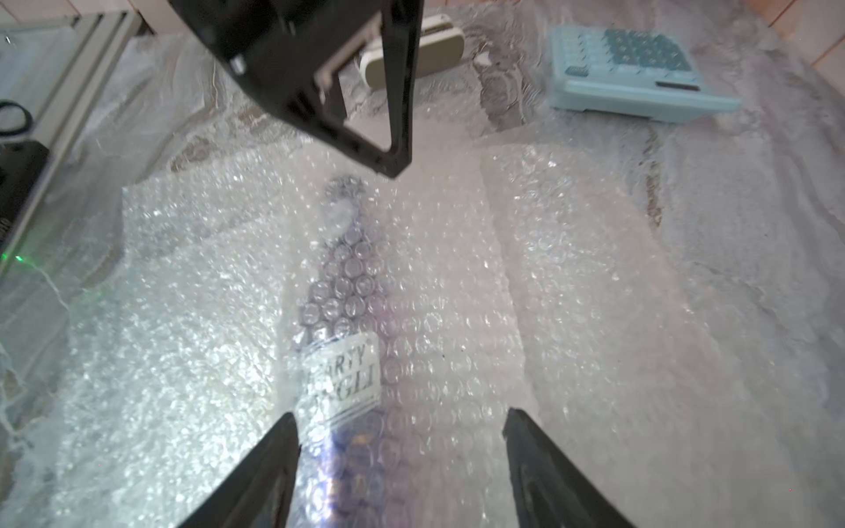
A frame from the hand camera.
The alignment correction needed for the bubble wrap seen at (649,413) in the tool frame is 13.1 cm to the right and 5.3 cm down.
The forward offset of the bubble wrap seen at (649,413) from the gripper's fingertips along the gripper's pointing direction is 4.7 cm.
